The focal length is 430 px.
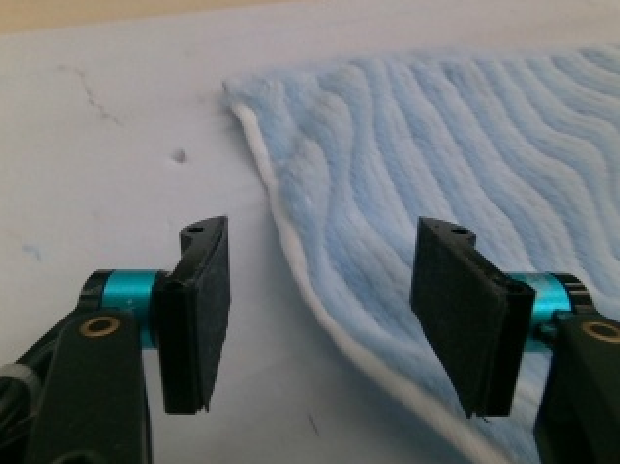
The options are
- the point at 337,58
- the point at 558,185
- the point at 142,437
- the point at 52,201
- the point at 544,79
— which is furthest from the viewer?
the point at 544,79

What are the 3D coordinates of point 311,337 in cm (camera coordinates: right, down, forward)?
(0.0, 3.1, 12.7)

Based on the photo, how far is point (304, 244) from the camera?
0.145m

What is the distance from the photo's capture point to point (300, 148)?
171 millimetres

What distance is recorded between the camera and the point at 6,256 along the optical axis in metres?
0.121

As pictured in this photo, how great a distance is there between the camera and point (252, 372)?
0.385 ft

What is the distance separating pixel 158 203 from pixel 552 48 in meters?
0.248

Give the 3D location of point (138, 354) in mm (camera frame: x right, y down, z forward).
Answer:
(-25, 18, 60)

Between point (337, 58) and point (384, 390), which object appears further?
point (337, 58)

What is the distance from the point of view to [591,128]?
21.9 centimetres

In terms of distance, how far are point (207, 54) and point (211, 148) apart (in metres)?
0.062

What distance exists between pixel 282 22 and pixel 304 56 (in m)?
0.030

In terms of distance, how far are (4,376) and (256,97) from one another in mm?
149

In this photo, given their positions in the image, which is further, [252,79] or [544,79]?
[544,79]

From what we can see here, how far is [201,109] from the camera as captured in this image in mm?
174

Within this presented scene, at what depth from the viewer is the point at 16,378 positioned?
61 millimetres

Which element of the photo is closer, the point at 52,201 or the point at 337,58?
the point at 52,201

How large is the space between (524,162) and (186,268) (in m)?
0.170

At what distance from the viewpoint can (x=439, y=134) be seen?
0.194m

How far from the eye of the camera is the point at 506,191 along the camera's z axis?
18.1 cm

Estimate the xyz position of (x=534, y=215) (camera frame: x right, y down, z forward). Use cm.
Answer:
(8.9, -0.7, 17.6)

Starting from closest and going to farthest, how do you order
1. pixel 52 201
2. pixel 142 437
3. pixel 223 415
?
1. pixel 142 437
2. pixel 223 415
3. pixel 52 201

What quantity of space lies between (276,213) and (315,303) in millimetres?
36
